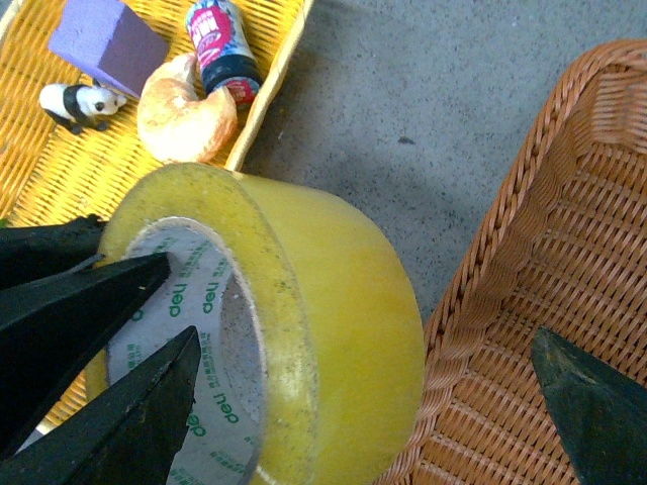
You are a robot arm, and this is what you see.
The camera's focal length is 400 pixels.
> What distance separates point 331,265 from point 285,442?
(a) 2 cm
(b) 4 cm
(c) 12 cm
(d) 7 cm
(b)
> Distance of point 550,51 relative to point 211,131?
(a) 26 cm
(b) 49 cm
(a)
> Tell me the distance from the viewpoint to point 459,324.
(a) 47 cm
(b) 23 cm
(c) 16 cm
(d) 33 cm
(b)
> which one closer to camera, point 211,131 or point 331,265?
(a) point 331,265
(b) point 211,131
(a)
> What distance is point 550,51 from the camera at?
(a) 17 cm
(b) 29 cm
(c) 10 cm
(b)
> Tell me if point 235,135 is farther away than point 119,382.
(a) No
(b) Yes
(b)
